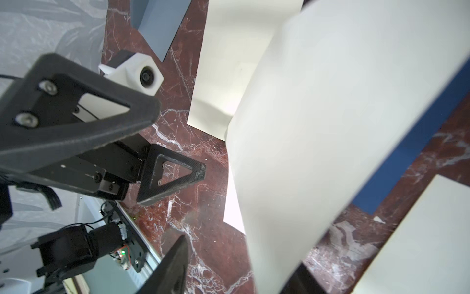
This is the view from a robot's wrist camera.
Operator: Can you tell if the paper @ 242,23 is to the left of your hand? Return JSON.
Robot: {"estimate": false}
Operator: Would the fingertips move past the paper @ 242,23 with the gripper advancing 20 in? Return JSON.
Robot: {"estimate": true}
